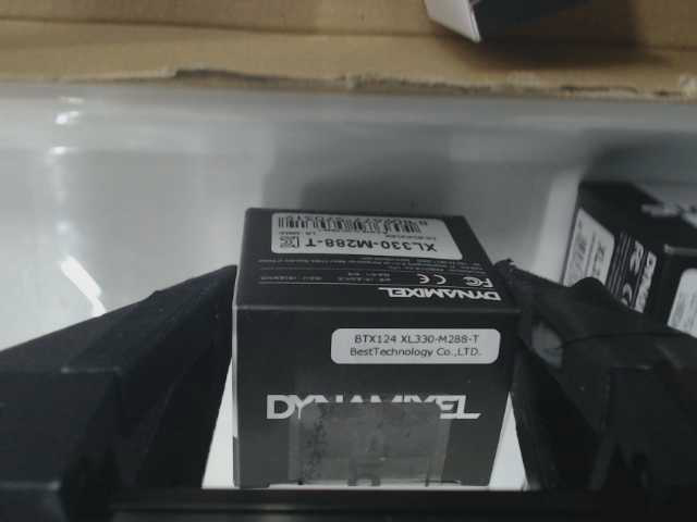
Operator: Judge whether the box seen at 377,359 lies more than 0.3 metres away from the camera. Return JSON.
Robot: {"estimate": false}
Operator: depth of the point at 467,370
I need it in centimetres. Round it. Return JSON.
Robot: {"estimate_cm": 14}
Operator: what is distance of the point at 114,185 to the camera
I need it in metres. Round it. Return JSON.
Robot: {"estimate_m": 0.19}
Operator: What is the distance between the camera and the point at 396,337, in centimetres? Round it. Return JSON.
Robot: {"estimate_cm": 13}
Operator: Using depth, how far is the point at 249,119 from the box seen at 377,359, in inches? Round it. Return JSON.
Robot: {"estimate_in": 3}
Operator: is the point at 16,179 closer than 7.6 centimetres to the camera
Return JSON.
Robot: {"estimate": false}
